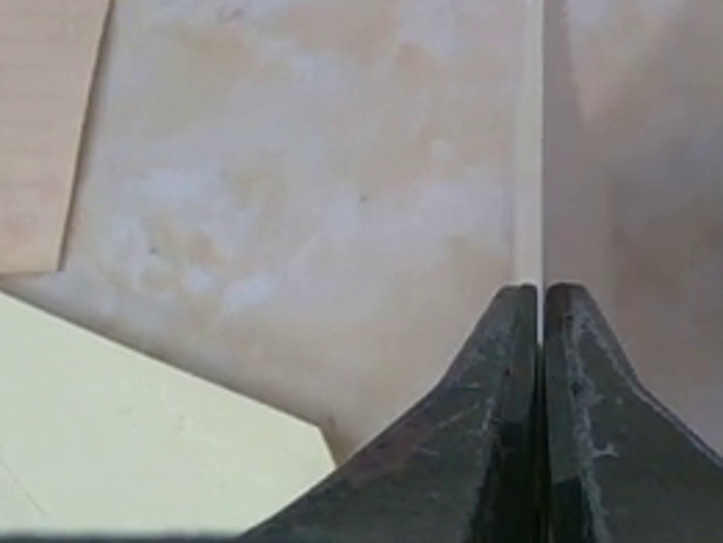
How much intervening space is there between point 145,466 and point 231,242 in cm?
5.5

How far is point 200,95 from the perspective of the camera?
0.318 meters

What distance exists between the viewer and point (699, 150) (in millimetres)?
276

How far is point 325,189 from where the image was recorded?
299 millimetres

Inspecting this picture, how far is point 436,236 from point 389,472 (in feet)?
0.648

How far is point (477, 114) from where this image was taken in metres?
0.295

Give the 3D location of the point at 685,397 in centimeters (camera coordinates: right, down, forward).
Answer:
(7.1, 2.8, 26.0)

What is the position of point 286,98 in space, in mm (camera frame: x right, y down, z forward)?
(-18, -44, 311)

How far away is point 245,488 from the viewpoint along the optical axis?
28.0 cm

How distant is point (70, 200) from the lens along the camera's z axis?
31.7 centimetres

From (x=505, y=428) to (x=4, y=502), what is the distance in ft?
0.718

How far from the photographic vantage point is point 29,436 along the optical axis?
0.978 ft

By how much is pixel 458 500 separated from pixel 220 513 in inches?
7.94

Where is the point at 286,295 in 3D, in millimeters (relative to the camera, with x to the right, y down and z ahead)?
(-16, 5, 294)

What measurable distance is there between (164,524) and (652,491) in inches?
8.32

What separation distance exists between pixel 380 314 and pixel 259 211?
0.042 metres

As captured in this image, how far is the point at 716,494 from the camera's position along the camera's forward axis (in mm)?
84

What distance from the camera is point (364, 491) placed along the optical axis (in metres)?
0.088

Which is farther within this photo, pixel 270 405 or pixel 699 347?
pixel 270 405
